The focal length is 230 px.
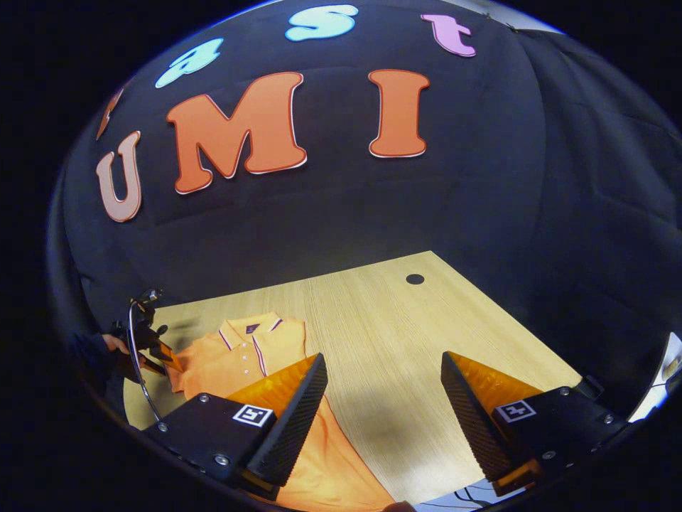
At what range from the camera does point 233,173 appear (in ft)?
1.540

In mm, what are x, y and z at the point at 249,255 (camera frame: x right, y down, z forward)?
(-261, -2, 613)

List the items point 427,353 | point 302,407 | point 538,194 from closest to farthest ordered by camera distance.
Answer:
point 302,407, point 427,353, point 538,194

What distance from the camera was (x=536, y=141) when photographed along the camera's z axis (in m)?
0.379

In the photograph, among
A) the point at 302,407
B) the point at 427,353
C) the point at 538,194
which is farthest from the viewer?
the point at 538,194

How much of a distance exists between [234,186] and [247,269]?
27.4cm

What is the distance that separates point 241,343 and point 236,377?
10.8cm

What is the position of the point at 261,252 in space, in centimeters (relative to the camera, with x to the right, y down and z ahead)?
(-22.4, -1.3, 61.5)

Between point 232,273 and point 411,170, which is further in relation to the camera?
point 232,273

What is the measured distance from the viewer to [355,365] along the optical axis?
36.3cm

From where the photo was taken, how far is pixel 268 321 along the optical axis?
526 millimetres

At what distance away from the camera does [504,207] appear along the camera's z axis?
565 millimetres

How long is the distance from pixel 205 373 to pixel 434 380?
45.8cm

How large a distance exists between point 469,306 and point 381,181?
40.9 cm

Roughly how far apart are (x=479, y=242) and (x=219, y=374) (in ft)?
2.899

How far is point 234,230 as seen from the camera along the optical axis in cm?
56.0

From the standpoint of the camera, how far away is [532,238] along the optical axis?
1.637ft

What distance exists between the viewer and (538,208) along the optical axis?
453 mm

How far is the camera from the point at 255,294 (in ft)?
2.167

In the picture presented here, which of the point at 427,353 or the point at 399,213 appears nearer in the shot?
the point at 427,353

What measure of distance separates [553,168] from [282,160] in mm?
707

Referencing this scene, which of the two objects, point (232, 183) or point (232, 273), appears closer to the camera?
point (232, 183)

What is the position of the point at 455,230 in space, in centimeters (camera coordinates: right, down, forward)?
(37.6, -9.8, 68.1)
